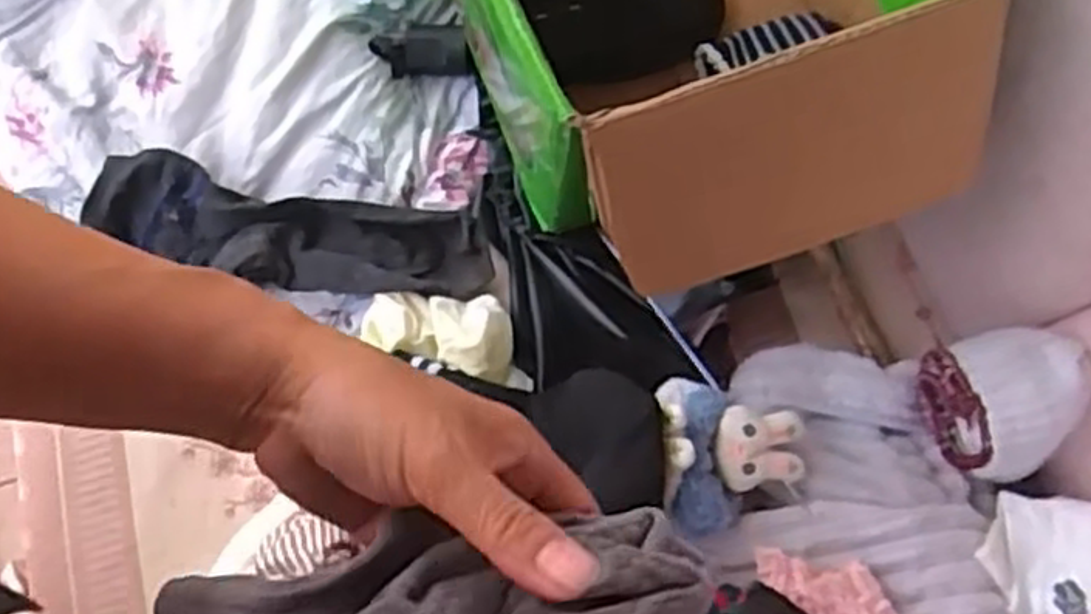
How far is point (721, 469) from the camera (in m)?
0.56
